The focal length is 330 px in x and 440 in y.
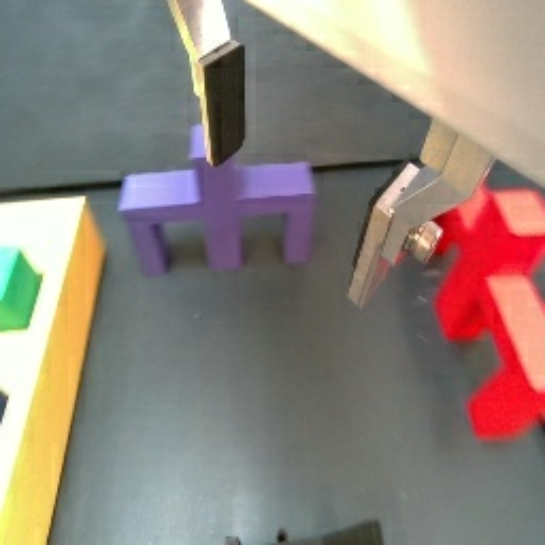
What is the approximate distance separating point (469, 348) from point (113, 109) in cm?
38.7

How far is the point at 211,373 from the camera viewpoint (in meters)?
0.271

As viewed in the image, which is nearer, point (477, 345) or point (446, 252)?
point (477, 345)

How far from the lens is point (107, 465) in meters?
0.238

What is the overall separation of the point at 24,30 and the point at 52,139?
81 millimetres

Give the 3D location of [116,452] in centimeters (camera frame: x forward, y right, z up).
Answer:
(24.2, -11.0, -9.7)

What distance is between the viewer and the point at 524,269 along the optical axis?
0.744ft

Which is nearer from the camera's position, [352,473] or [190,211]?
[352,473]

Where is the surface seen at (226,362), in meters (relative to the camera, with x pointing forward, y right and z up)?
(0.275, -0.032, -0.054)

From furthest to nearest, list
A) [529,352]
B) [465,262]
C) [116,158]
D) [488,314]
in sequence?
[116,158] → [465,262] → [488,314] → [529,352]

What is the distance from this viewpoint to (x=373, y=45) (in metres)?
0.067

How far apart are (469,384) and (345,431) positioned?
107mm

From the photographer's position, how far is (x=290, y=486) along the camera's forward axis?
23.1 centimetres

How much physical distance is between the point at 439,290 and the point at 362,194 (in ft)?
0.369

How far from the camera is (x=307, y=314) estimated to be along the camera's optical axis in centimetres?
29.6

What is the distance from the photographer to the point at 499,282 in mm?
227

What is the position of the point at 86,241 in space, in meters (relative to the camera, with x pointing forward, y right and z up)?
(0.289, -0.157, 0.022)

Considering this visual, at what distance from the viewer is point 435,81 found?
62mm

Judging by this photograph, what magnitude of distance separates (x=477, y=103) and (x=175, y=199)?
23.8 centimetres

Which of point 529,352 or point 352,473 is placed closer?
point 529,352

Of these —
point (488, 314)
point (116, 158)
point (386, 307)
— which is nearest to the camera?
point (488, 314)

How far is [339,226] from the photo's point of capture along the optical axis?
34.6 cm
